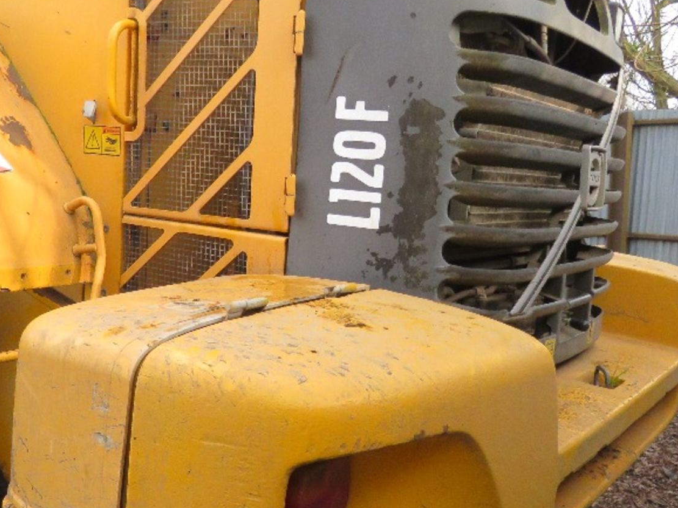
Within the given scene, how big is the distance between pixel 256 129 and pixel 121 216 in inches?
19.0

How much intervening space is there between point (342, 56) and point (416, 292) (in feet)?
1.90

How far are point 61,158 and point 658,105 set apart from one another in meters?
10.1

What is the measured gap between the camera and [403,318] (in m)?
1.75

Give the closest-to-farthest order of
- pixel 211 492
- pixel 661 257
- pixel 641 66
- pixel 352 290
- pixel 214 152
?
1. pixel 211 492
2. pixel 352 290
3. pixel 214 152
4. pixel 661 257
5. pixel 641 66

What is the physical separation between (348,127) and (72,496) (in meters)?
1.07

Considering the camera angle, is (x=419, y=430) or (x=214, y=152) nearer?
(x=419, y=430)

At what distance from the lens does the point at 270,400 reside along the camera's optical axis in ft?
4.37

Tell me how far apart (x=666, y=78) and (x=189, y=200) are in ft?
30.8

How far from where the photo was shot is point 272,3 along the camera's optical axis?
7.22ft

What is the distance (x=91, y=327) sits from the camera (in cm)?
157

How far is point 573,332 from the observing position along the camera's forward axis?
9.44 feet

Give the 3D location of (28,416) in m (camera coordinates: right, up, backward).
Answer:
(-0.55, -0.29, -1.59)

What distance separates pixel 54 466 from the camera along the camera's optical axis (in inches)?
60.2

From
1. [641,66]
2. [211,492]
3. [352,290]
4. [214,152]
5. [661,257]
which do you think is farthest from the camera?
[641,66]

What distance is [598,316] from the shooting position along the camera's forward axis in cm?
321

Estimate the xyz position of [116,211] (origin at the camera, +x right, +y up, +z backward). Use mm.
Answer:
(-600, 114, -2439)

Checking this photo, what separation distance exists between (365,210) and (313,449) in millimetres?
887

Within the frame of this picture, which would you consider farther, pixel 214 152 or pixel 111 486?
pixel 214 152

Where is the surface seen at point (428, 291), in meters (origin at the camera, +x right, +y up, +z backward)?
(0.21, -0.09, -2.10)

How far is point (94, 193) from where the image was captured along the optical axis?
247 cm

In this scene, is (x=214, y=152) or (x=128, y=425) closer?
(x=128, y=425)

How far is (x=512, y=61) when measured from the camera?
2146 millimetres
